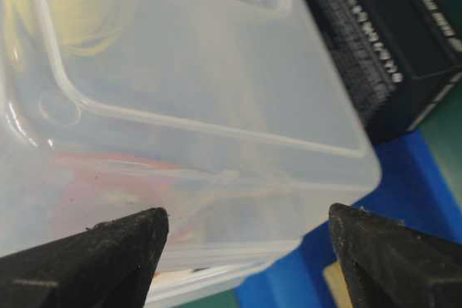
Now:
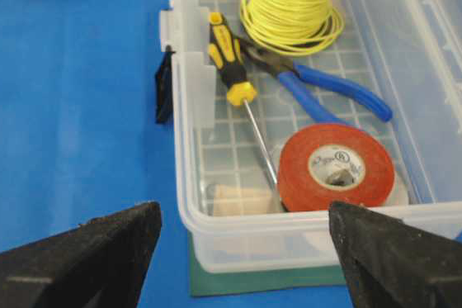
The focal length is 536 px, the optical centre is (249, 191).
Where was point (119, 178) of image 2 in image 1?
out of view
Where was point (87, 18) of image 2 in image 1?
out of view
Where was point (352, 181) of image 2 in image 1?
hidden
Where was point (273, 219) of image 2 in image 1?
out of view
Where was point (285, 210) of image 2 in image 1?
hidden
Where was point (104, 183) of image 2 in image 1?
out of view
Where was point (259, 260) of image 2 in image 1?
out of view
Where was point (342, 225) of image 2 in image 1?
on the gripper
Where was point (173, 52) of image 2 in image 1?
out of view
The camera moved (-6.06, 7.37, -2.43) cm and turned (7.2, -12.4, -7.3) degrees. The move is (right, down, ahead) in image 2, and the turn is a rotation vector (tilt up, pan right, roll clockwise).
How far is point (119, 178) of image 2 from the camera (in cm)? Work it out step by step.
Same point in image 1: out of view, so can't triangulate
Depth by eye ≈ 38.5 cm
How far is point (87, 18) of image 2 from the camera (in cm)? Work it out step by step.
Same point in image 1: out of view, so can't triangulate
Depth by eye ≈ 47.8 cm
